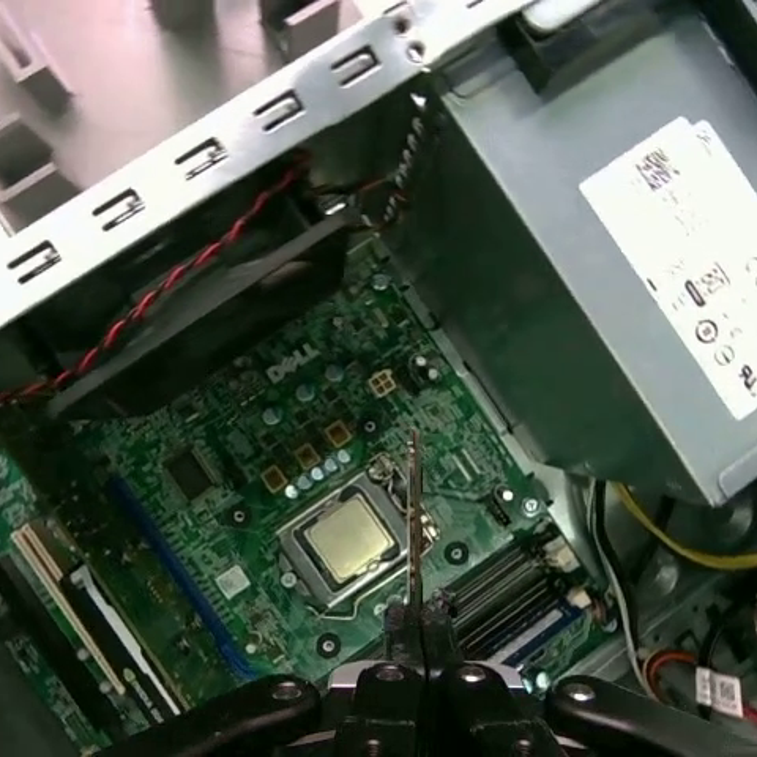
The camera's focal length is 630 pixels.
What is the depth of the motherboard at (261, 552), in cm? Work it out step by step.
Actual span ≈ 25.0 cm
Edges: (20, 662), (505, 443)
Span in the image = √((505 - 20)² + (662 - 443)²) = 532 px
Depth = focal length · actual span / span in the image = 630 · 25.0 / 532 = 29.6 cm
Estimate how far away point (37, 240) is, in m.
0.14
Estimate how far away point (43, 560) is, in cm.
27.4
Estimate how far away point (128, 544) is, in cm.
25.9
